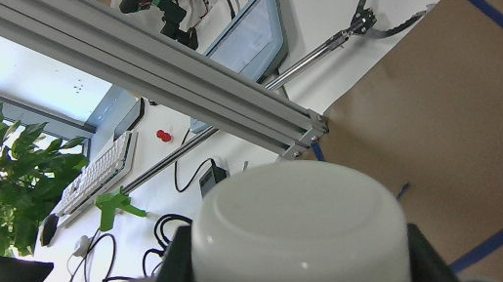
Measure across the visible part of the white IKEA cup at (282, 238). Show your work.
Actual size ~ 5.7 cm
Endpoints: (192, 238), (406, 238)
Size in the image = 406 - 192 = 214 px
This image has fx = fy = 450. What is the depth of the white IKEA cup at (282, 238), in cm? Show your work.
Depth = focal length * actual size / size in the image = 450 * 5.7 / 214 = 12.0 cm
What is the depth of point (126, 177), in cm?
117.5
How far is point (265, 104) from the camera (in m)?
0.505
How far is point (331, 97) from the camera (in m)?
0.692
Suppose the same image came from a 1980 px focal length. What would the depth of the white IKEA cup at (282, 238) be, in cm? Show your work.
Depth = focal length * actual size / size in the image = 1980 * 5.7 / 214 = 52.7 cm
